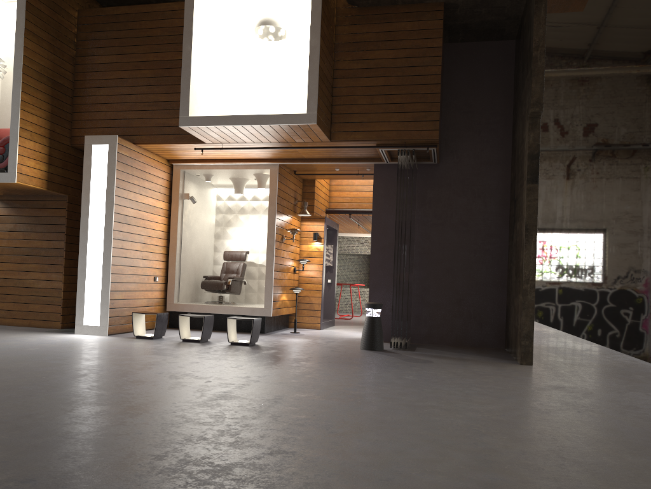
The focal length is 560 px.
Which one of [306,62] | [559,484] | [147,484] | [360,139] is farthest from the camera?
[306,62]

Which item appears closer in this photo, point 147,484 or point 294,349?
point 147,484

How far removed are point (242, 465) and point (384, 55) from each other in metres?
7.02

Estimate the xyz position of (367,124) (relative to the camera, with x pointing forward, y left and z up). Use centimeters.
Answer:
(834, -63, 219)

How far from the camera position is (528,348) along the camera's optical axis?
7.20 meters

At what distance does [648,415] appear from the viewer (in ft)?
14.5

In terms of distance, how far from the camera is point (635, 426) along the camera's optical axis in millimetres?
4010

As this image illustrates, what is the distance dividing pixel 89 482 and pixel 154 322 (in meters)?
7.75

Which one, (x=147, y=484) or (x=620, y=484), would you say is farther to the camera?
(x=620, y=484)

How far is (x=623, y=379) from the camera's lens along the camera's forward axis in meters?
6.28

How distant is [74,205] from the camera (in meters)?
9.53

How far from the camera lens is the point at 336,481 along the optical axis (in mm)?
2645

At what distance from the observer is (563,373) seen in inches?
260

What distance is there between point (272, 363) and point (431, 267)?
405 centimetres

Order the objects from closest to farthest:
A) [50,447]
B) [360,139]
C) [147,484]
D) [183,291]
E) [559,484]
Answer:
[147,484] < [559,484] < [50,447] < [360,139] < [183,291]

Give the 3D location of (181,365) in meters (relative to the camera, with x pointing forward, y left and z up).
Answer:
(5.96, 1.52, -0.98)

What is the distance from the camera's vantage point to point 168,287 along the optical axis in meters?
10.3

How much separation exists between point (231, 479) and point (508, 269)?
24.2 ft

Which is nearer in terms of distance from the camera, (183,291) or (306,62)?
(306,62)

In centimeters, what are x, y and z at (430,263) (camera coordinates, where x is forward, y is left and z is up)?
(946, -177, 16)

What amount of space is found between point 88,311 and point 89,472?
6.59m

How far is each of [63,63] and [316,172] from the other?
15.3 ft

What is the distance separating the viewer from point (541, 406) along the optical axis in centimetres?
460
